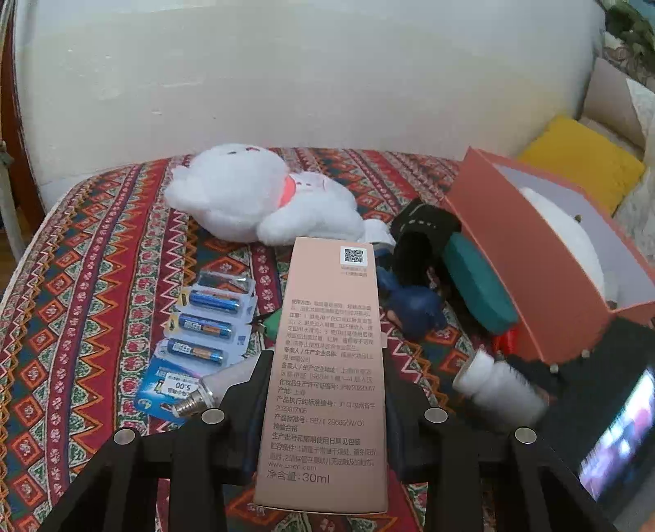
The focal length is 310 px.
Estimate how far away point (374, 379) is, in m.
0.086
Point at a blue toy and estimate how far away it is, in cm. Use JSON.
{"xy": [414, 307], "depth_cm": 26.7}
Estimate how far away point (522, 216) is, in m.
0.284
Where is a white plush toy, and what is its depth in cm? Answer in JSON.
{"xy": [240, 191], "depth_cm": 27.4}
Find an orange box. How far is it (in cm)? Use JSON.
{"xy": [563, 311], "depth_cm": 23.3}
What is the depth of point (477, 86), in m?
0.586
